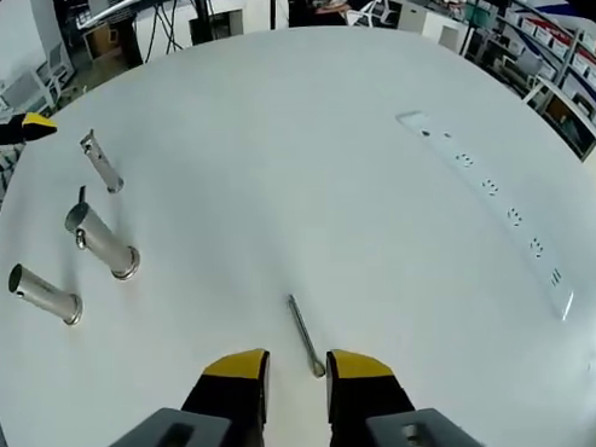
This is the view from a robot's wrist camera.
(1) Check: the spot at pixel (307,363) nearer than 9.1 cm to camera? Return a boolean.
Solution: false
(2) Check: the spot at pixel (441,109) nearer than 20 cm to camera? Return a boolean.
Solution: false
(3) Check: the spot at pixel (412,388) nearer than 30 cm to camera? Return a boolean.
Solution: true
